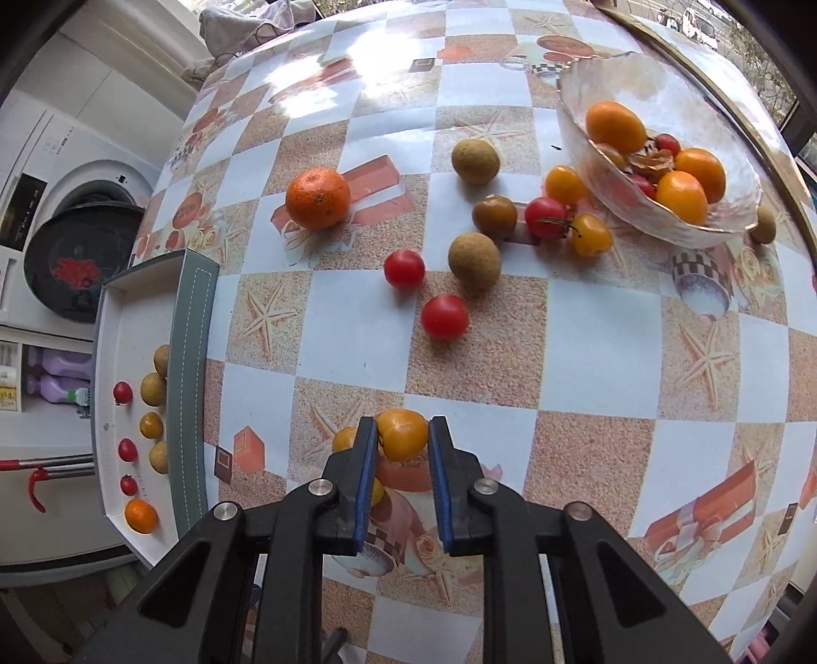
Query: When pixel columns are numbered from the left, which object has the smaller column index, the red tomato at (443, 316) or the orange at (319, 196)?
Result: the orange
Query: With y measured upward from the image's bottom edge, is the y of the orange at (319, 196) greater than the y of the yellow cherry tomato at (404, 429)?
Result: yes
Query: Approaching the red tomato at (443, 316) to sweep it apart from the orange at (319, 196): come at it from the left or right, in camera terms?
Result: left
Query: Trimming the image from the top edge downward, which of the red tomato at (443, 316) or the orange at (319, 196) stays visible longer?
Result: the red tomato
